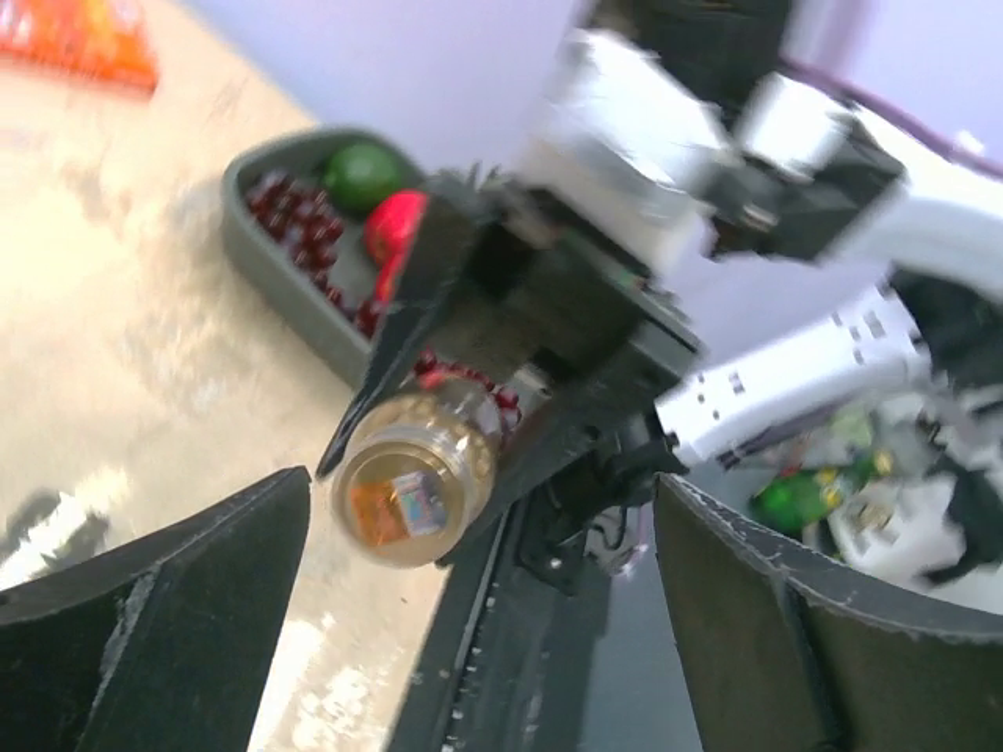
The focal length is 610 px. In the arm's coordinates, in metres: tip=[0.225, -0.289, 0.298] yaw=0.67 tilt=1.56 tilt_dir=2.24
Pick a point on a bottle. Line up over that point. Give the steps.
Bottle: pixel (412, 484)
Going straight down, the gripper lands at: (397, 540)
Gap right in the image ≈ -0.003 m
Gap up in the image ≈ 0.011 m
Image right, in the arm's axes = (cos(yaw), sin(yaw)) = (cos(0.67), sin(0.67)) = (0.784, 0.621)
Image up, in the arm's axes = (-sin(yaw), cos(yaw)) = (-0.621, 0.784)
Move = gap right · image right + gap up · image up = -0.003 · (0.784, 0.621) + 0.011 · (-0.621, 0.784) = (-0.009, 0.007) m
New position = tip + move = (0.225, -0.289) + (-0.009, 0.007) = (0.216, -0.282) m
Distance to move = √((-0.009)² + 0.007²) = 0.011 m
Already lined up (within 0.02 m)? 0.011 < 0.02, so yes
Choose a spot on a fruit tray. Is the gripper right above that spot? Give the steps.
Fruit tray: pixel (322, 301)
Going straight down, the gripper lands at: (397, 540)
Gap right in the image ≈ 0.004 m
Gap up in the image ≈ 0.270 m
Image right, in the arm's axes = (cos(yaw), sin(yaw)) = (cos(0.67), sin(0.67)) = (0.784, 0.621)
Image up, in the arm's axes = (-sin(yaw), cos(yaw)) = (-0.621, 0.784)
Move = gap right · image right + gap up · image up = 0.004 · (0.784, 0.621) + 0.270 · (-0.621, 0.784) = (-0.165, 0.214) m
New position = tip + move = (0.225, -0.289) + (-0.165, 0.214) = (0.060, -0.075) m
Distance to move = √((-0.165)² + 0.214²) = 0.270 m
Lined up (within 0.02 m)? 0.270 ≥ 0.02, so no
